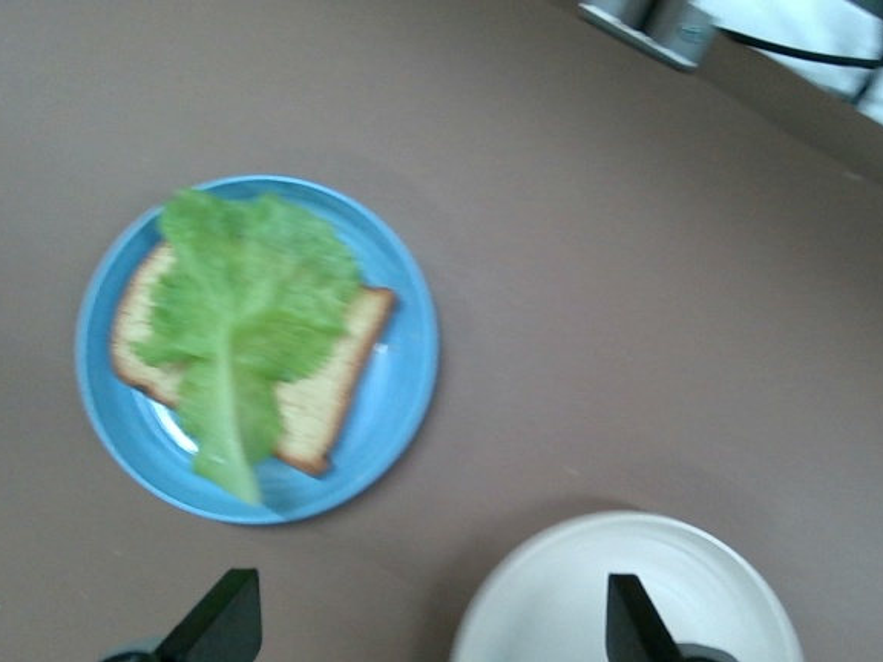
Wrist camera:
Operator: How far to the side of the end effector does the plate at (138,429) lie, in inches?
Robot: left: 7.1 in
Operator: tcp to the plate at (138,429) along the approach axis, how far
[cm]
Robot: roughly 17.4 cm
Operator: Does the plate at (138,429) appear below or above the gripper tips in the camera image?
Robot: above
